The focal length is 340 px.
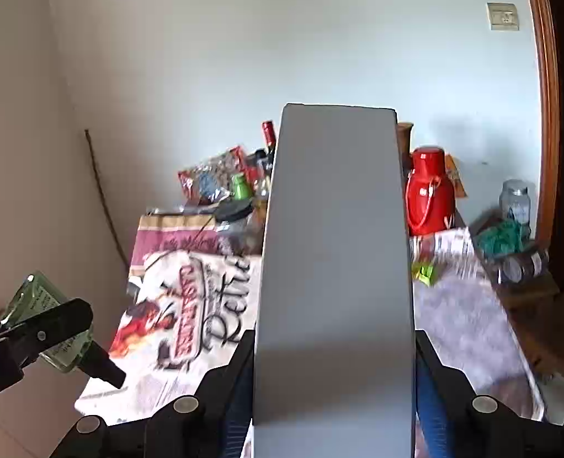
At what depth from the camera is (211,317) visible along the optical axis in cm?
65.2

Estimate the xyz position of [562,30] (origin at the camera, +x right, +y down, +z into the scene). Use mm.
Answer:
(1421, -1133, 1108)

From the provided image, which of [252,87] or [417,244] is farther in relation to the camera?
[252,87]

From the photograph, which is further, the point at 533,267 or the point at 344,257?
the point at 533,267

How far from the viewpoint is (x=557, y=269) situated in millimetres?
1558

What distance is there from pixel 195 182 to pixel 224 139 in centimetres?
17.2

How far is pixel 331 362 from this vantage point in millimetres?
93

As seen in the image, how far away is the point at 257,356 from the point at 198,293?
2.197 feet

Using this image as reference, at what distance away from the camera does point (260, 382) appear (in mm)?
93

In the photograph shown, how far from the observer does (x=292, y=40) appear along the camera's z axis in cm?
84.6

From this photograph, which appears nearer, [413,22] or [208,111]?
[413,22]

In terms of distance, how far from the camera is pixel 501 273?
80.6cm

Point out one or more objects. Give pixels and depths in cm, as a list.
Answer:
- flat white-grey box (335, 310): 9.9 cm

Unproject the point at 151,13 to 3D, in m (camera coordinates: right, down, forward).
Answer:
(-0.435, -0.683, 0.864)

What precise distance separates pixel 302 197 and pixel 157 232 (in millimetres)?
828

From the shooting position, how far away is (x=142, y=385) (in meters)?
0.527

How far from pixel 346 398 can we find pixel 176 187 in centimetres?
113.3

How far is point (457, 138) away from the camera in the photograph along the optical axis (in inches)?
34.35
